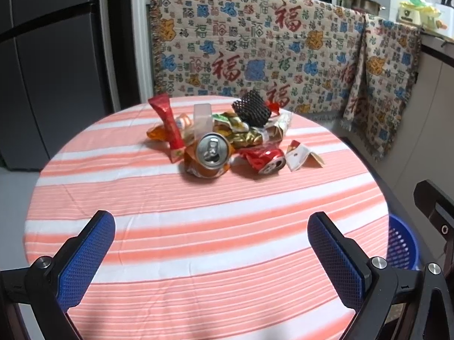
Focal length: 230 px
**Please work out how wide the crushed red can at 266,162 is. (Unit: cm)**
Around 6.2 centimeters across.

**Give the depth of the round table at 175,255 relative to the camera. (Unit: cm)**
Roughly 26.4 centimeters.

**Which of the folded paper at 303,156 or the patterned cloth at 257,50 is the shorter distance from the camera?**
Going with the folded paper.

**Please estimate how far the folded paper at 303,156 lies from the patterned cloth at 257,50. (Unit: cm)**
My estimate is 60.3 centimeters.

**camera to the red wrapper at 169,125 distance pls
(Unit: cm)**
That's 41.1 centimeters.

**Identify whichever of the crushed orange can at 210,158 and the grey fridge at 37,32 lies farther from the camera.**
Looks like the grey fridge.

